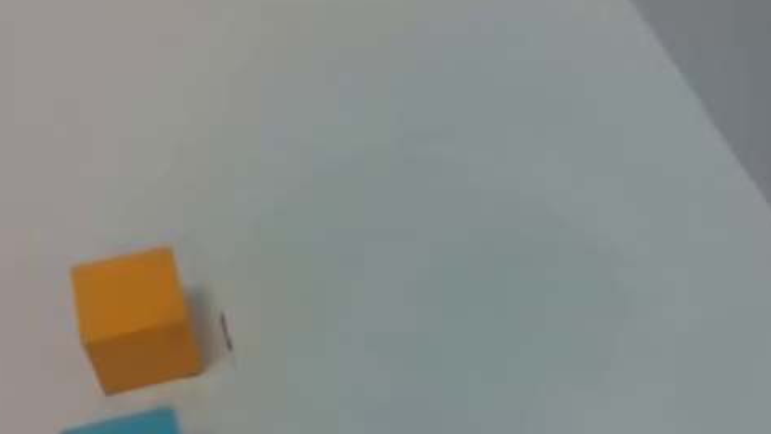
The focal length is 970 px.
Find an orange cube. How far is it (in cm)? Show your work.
Pixel: (132, 306)
Opposite edges: (119, 257), (148, 383)
Size in pixels = sqrt((148 - 119)^2 + (383 - 257)^2) = 129 px
Actual size ≈ 5.3 cm
Depth = focal length * actual size / size in pixels = 970 * 5.3 / 129 = 39.9 cm
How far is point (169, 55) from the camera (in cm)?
55.6
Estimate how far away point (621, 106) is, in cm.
53.9
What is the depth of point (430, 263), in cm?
46.1
